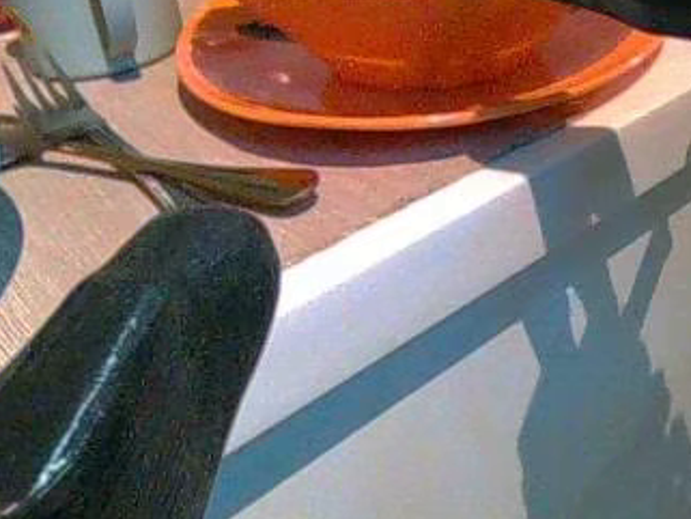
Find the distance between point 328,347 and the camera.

10.1 inches

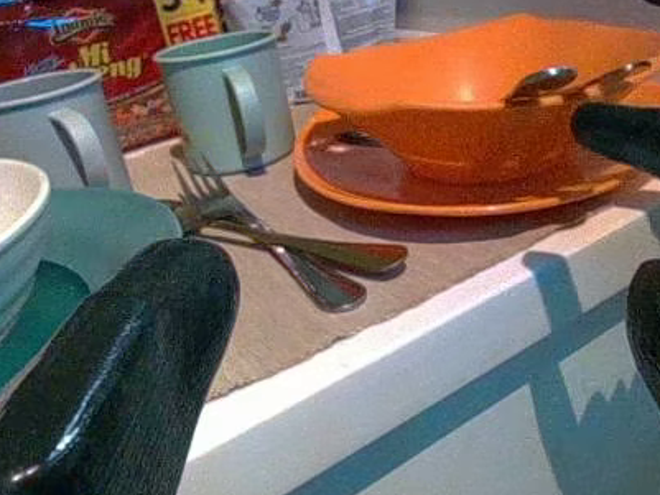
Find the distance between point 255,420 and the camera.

8.8 inches

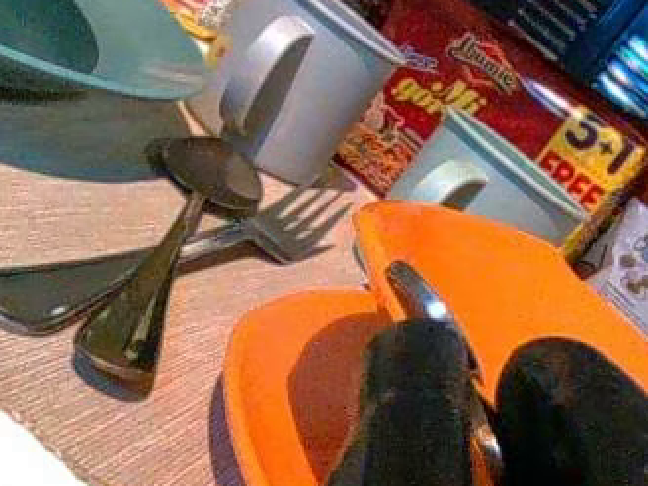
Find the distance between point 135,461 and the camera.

6.5 inches

